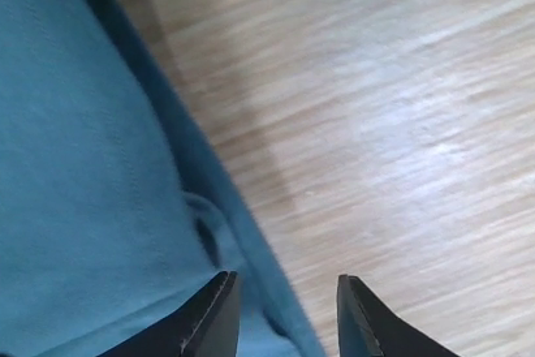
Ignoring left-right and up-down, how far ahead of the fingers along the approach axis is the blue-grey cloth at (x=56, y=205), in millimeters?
~23 mm
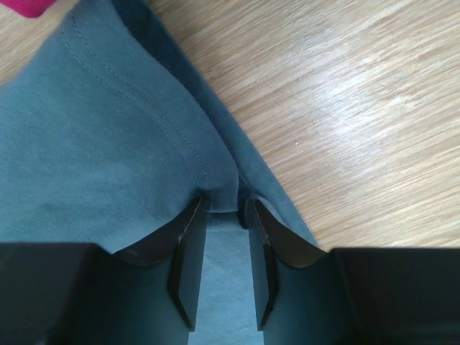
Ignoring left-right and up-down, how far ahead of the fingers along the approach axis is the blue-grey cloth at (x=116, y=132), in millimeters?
~22 mm
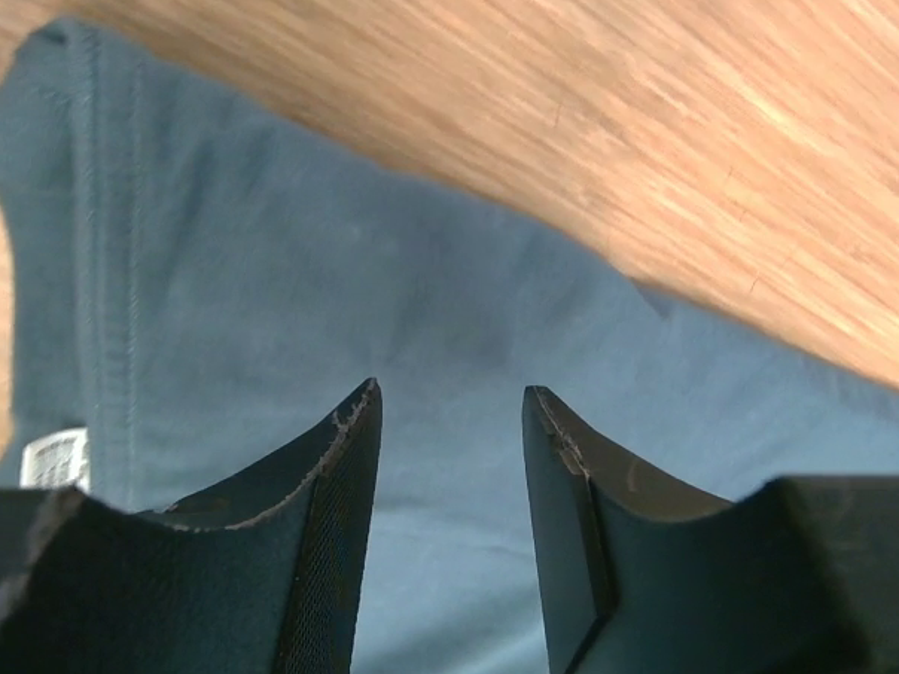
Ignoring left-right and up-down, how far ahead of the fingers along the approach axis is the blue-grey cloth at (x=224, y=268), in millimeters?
~25 mm
